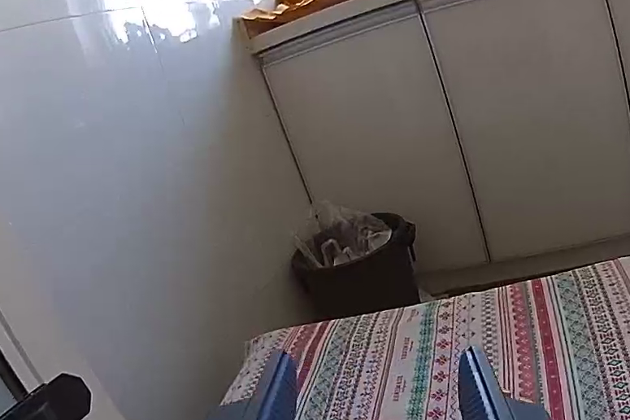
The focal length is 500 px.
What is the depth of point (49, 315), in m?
0.397
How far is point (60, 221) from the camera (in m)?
0.549
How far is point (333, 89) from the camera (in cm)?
111.4
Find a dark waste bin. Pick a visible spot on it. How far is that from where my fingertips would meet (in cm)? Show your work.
Where the fingertips would meet: at (384, 377), depth ≈ 12.9 cm
Dark waste bin: at (381, 279), depth ≈ 102.1 cm
Forward = object depth - fingertip depth = 102.1 - 12.9 = 89.2 cm
Right of the fingertips ≈ 0.3 cm
Down from the fingertips ≈ 4.5 cm
Distance = √(forward² + right² + down²) = √(89.2² + 0.3² + 4.5²) = 89.3 cm
